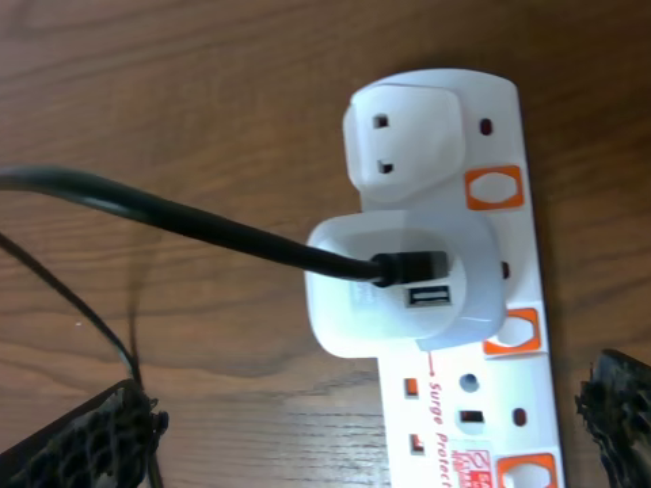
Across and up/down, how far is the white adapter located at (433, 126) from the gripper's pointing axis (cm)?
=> right by 3.0 centimetres / up by 4.2 centimetres
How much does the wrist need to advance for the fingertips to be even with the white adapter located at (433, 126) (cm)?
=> 9.8 centimetres
